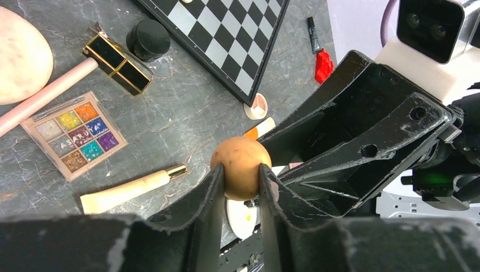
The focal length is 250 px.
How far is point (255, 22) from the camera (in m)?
0.47
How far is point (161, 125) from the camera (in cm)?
33.4
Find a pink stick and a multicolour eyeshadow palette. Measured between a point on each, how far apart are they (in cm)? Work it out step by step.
Pink stick: at (29, 107), depth ≈ 22.7 cm
Multicolour eyeshadow palette: at (74, 131), depth ≈ 25.6 cm
Offset across the image ≈ 3.2 cm
Depth offset = 25.6 - 22.7 = 2.9 cm
Distance = √(offset across the image² + depth offset²) = √(3.2² + 2.9²) = 4.3 cm
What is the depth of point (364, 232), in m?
0.03
